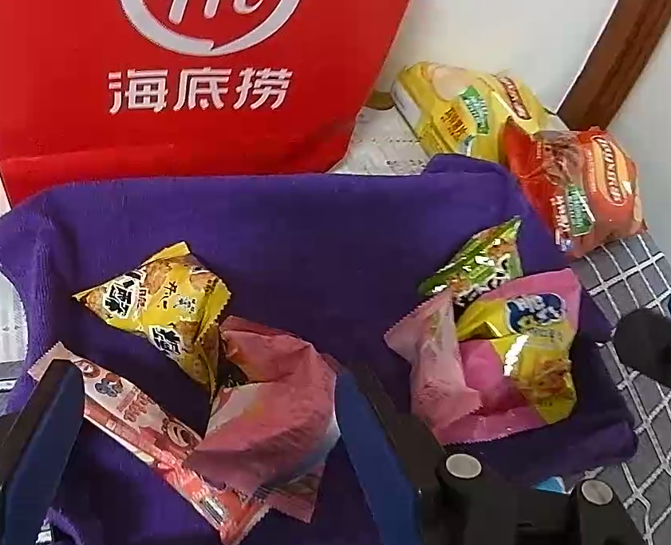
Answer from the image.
Q1. how far apart the surface at (127, 9) and the surface at (582, 4)
A1. 54.8 centimetres

Q2. how far apart the surface at (237, 203) and the surface at (284, 40)
A2. 9.8 centimetres

Q3. how far apart the surface at (463, 319) and the surface at (301, 45)
A3. 17.3 centimetres

Q4. Depth to the surface at (284, 40), please.
A4. 22.4 centimetres

